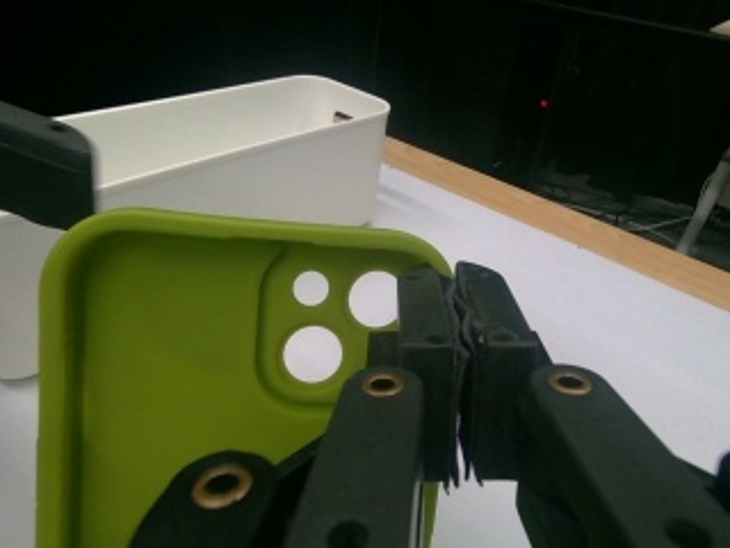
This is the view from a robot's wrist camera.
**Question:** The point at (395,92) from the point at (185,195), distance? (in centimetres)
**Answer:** 137.2 centimetres.

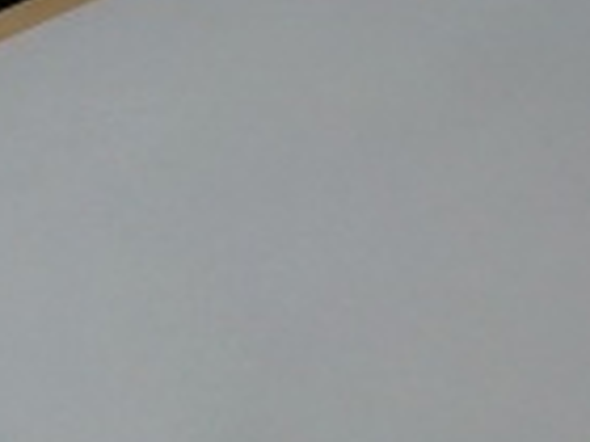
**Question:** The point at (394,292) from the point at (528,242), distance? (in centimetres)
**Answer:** 4.8 centimetres.

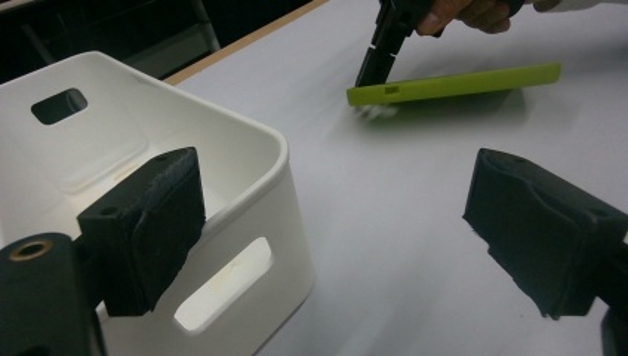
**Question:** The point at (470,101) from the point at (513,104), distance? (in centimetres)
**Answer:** 3.3 centimetres.

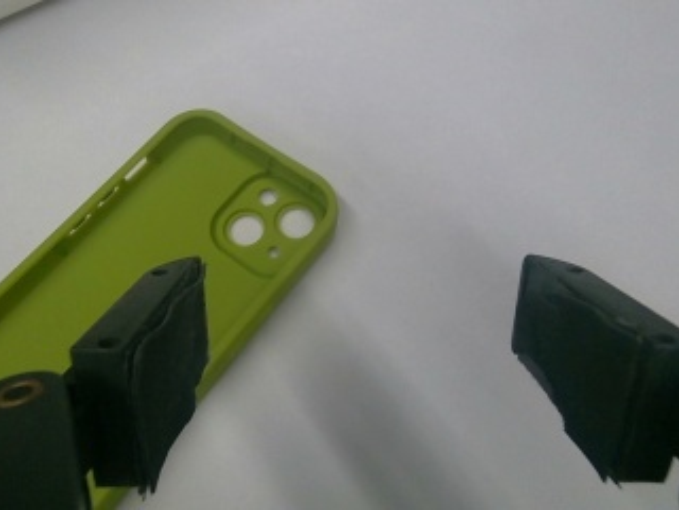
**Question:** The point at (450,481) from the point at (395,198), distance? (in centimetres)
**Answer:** 9.5 centimetres.

